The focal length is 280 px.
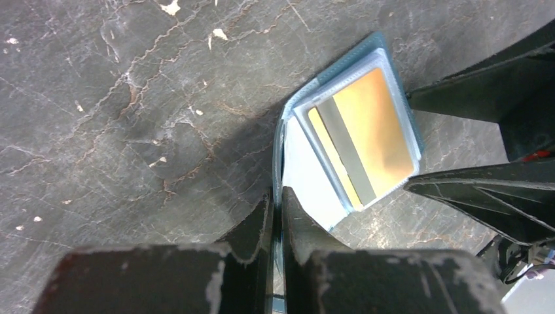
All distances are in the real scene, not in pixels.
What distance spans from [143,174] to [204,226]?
0.047m

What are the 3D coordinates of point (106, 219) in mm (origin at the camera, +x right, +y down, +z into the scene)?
(-90, 31, 143)

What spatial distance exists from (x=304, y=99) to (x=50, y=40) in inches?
4.93

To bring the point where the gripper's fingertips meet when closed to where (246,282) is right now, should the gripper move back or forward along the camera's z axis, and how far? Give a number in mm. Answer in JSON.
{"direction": "back", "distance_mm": 103}

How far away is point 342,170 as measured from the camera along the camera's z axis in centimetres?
19.0

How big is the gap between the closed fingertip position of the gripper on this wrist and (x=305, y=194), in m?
0.043

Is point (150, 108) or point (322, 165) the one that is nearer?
point (150, 108)

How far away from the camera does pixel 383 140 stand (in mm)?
192

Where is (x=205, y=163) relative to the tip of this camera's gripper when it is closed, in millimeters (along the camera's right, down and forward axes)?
(-41, -15, 11)

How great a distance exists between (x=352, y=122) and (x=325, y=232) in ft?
0.352

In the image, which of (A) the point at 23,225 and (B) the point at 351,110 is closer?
(A) the point at 23,225

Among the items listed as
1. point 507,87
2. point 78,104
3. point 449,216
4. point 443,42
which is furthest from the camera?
point 449,216

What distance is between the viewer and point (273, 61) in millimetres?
164

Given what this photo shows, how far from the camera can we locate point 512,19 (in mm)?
258

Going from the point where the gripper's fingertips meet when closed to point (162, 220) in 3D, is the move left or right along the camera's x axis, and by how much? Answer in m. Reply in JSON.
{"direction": "left", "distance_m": 0.064}

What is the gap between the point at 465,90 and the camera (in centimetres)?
19.3

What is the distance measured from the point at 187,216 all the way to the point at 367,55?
0.152m

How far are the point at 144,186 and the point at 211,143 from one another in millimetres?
41

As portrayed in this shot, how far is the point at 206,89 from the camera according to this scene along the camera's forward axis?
150 millimetres

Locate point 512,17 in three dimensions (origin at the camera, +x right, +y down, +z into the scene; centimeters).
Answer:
(21.1, -12.9, 25.7)

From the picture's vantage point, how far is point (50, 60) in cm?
11.9

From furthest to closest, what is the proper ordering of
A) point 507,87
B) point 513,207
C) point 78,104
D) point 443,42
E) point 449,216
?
point 449,216, point 443,42, point 507,87, point 513,207, point 78,104

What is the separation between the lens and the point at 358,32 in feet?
0.607

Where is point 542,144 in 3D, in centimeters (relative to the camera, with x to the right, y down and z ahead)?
(16.4, -0.9, 17.7)

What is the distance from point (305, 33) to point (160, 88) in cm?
9.0

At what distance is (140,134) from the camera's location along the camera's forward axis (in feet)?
0.463

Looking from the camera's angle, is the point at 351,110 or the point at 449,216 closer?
the point at 351,110
